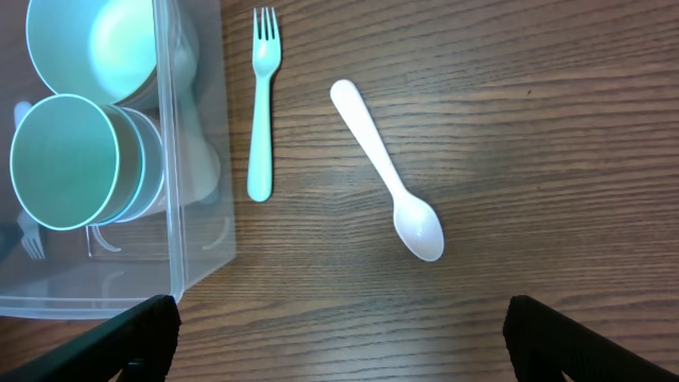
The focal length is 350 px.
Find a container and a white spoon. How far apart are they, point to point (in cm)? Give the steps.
Container: pixel (119, 263), depth ≈ 33.0 cm
White spoon: pixel (416, 221), depth ≈ 26.6 cm
Difference in the image plane ≈ 27.6 cm
Depth difference = 33.0 - 26.6 = 6.4 cm
Straight-line distance = sqrt(difference in the image plane^2 + depth difference^2) = sqrt(27.6^2 + 6.4^2) = 28.3 cm
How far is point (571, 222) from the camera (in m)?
0.254
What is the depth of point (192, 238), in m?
0.243
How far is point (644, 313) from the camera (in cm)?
24.6
